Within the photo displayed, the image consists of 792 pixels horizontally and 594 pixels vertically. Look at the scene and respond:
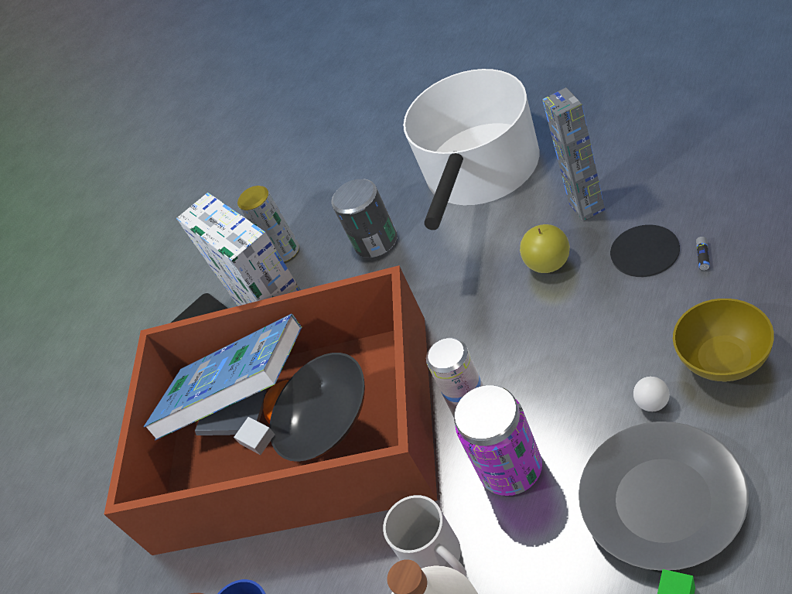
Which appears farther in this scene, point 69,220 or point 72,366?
point 69,220

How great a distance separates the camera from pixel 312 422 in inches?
47.74

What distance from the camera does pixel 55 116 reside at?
82.84 inches

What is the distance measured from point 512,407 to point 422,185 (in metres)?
0.595

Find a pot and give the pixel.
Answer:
(467,124)

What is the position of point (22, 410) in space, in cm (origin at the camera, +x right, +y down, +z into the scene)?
(-61.1, 18.5, 150.5)

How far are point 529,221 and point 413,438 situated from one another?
1.497 feet

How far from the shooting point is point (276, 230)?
147.9cm

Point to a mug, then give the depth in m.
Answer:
(418, 530), 1.128 m

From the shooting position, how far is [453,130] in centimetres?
158.8

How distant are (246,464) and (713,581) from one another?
627mm

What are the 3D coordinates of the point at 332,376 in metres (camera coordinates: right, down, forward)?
(-0.084, 0.106, 1.228)

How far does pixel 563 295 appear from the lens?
51.10 inches

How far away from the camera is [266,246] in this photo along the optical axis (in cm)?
128.0

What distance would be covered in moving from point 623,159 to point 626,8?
403mm

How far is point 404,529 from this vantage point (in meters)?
1.107

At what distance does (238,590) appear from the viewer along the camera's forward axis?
42.16 inches

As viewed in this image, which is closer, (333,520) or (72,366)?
(333,520)

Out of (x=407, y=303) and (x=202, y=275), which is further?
(x=202, y=275)
